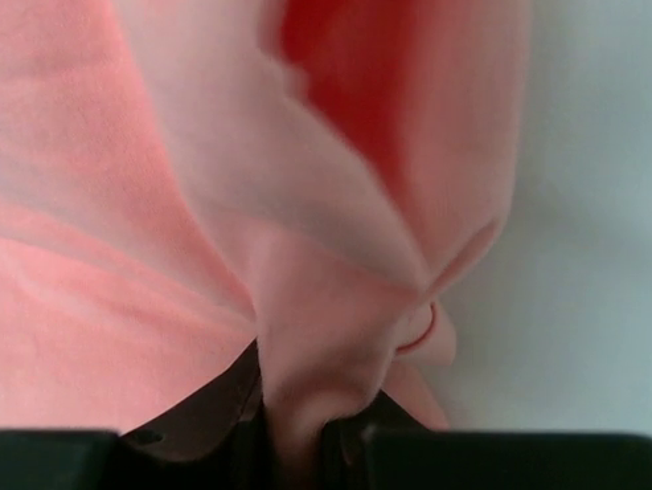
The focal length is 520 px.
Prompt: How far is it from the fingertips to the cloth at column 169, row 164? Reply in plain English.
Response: The distance from the fingertips to the cloth at column 169, row 164 is 6.1 centimeters.

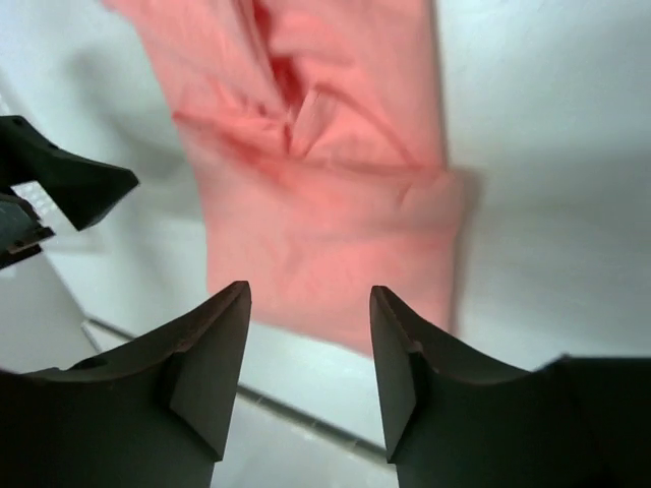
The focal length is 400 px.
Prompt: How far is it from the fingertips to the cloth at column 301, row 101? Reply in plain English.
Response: The distance from the fingertips to the cloth at column 301, row 101 is 13.8 centimeters.

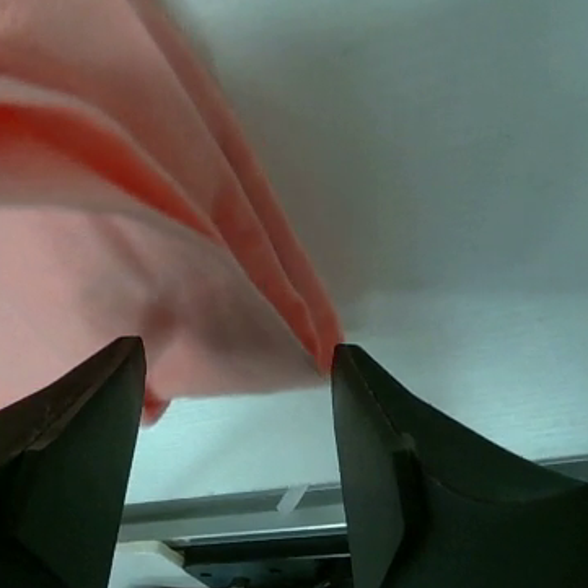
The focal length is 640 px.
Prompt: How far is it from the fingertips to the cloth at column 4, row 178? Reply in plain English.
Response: The distance from the fingertips to the cloth at column 4, row 178 is 6.3 centimeters.

